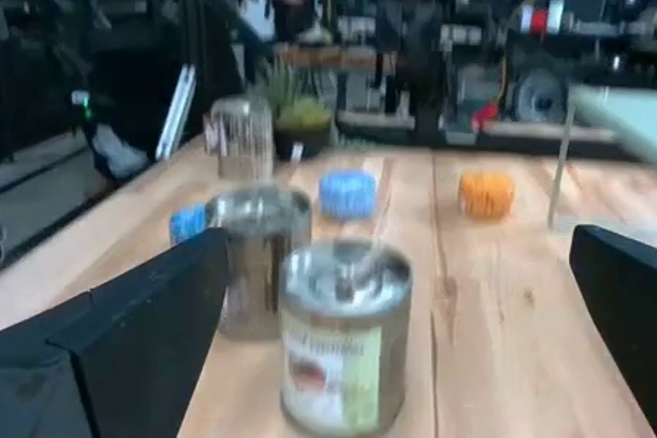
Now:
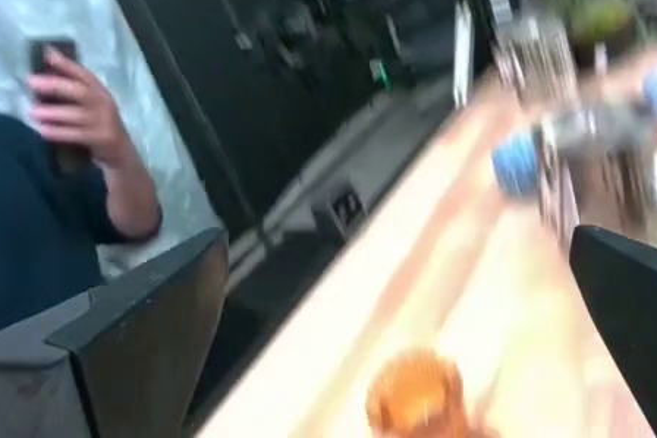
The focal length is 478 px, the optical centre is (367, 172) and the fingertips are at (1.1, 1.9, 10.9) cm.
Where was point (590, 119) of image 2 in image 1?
[259, 203]
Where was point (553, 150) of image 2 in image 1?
[220, 225]
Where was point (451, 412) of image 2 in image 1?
out of view
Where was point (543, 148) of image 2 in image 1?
[212, 221]
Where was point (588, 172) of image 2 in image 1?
[245, 250]
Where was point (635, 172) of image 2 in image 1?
[283, 257]
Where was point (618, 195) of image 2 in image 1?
[266, 275]
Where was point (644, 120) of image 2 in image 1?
[302, 214]
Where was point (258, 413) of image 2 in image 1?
out of view
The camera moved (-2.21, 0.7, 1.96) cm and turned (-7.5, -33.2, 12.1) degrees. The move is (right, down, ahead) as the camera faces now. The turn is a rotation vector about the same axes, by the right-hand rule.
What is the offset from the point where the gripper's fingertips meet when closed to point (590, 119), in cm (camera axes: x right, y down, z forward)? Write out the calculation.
Same point in image 1: (259, 203)
Lens distortion: small
Corrected for the turn = (259, 203) rotated by (7.5, 33.2, -12.1) degrees = (546, 131)
Disparity in x = 546 - 590 = -44 px
Pixels from centre = 546 - 367 = 179 px
Depth = (focal length * move right - pixels from centre * move ahead) / disparity = (478 * (-2.21) - 179 * 1.96) / (-44) = (-1056.38 - 350.84) / (-44) = -1407.22 / (-44) = 32.0 cm
Right of the camera = (x - centre x) * depth / focal length = (590 - 367) * 32.0 / 478 = 14.9 cm
Down from the camera = (y - centre y) * depth / focal length = (119 - 172) * 32.0 / 478 = -3.5 cm
From the fingertips = (right, down, depth) - fingertips = (14.9, -3.5, 32.0) - (1.1, 1.9, 10.9) = (13.8, -5.4, 21.1) cm
Between the fingers? no
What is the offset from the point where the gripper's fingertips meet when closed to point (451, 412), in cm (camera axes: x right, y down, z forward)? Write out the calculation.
Same point in image 1: out of view, so can't triangulate
Depth by eye: about 18.8 cm
Right of the camera = (x - centre x) * depth / focal length = (451 - 367) * 18.8 / 478 = 3.3 cm
Down from the camera = (y - centre y) * depth / focal length = (412 - 172) * 18.8 / 478 = 9.4 cm
From the fingertips = (right, down, depth) - fingertips = (3.3, 9.4, 18.8) - (1.1, 1.9, 10.9) = (2.2, 7.5, 7.9) cm
Between the fingers? no
